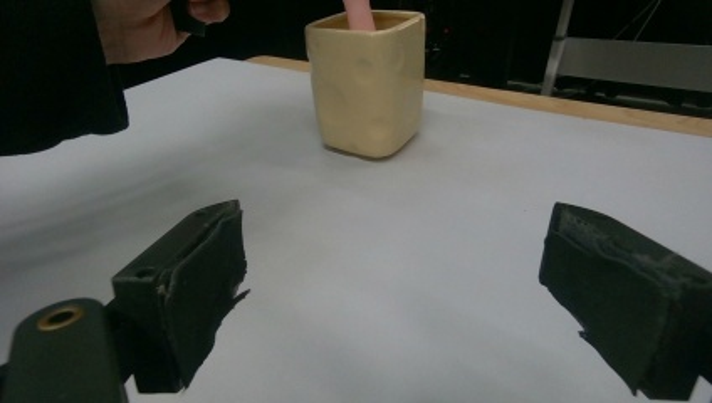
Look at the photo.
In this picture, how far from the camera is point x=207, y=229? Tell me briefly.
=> Relative to the camera, point x=207, y=229 sits at a depth of 78 mm.
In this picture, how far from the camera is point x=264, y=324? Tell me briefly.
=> Relative to the camera, point x=264, y=324 sits at a depth of 202 mm.
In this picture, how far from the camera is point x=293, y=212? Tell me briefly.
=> Relative to the camera, point x=293, y=212 sits at a depth of 282 mm.
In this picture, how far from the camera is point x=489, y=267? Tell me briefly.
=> Relative to the camera, point x=489, y=267 sits at a depth of 223 mm.
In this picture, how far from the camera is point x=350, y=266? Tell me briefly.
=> Relative to the camera, point x=350, y=266 sits at a depth of 233 mm.
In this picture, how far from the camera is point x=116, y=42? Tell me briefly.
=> Relative to the camera, point x=116, y=42 sits at a depth of 217 mm.
